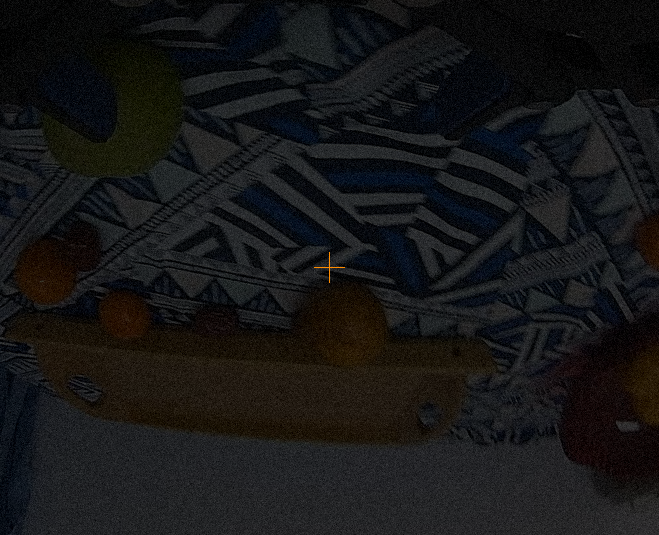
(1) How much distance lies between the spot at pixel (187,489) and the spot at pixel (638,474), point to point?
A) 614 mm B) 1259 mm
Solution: A) 614 mm
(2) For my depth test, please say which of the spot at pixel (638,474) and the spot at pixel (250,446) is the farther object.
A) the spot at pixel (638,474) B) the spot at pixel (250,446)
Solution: B) the spot at pixel (250,446)
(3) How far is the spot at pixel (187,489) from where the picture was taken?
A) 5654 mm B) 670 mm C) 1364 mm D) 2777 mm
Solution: B) 670 mm
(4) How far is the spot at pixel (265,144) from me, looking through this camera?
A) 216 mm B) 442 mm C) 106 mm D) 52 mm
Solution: A) 216 mm
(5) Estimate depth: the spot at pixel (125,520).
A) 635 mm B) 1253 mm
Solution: A) 635 mm
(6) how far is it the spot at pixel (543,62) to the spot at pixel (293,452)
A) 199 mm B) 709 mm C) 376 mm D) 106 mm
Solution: B) 709 mm
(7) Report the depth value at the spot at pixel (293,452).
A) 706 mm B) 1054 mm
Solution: A) 706 mm
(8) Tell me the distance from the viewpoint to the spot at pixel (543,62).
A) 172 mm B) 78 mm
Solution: B) 78 mm
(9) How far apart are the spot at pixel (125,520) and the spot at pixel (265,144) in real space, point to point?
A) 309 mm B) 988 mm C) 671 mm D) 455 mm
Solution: C) 671 mm
